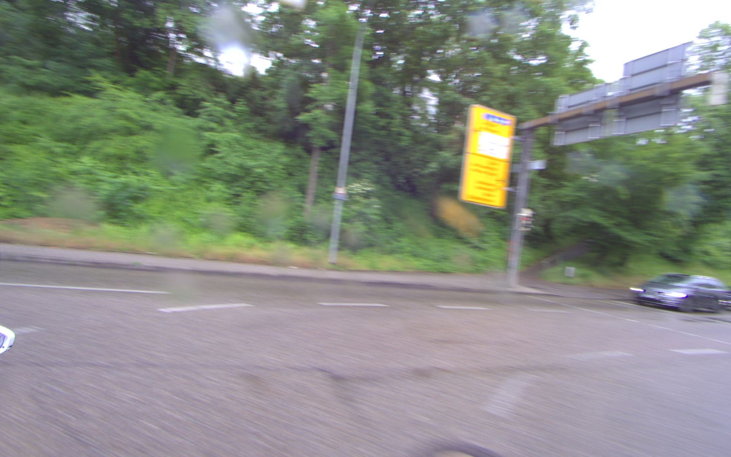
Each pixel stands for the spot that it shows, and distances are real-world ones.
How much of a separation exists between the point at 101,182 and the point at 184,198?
3.72 meters

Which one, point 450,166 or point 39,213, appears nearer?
point 39,213

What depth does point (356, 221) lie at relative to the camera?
16636 millimetres

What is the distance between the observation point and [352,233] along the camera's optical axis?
50.3 feet

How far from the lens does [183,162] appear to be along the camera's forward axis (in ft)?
57.8

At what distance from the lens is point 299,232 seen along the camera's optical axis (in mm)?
16129

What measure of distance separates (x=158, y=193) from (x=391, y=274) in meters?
10.0

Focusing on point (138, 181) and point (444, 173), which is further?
point (444, 173)

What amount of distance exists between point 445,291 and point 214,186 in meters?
11.9

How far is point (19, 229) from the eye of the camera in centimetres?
1074

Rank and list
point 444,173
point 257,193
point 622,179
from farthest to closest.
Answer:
1. point 622,179
2. point 444,173
3. point 257,193

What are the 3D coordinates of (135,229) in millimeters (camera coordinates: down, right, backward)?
(-299, -8206, -13288)

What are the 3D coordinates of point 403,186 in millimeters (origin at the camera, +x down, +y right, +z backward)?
(-3110, 2241, -22957)

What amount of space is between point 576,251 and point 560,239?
6.39 feet

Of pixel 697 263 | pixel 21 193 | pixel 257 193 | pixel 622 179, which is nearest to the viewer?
pixel 21 193

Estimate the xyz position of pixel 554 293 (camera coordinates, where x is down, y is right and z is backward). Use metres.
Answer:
(2.16, 7.68, -15.37)

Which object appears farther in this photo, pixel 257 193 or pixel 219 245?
pixel 257 193

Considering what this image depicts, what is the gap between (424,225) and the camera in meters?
21.3

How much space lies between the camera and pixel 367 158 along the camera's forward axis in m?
19.5

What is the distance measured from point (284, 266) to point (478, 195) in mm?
7553

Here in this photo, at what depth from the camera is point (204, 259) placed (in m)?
11.6

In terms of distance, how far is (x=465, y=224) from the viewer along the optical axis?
21.5 metres

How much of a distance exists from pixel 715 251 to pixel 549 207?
69.2ft
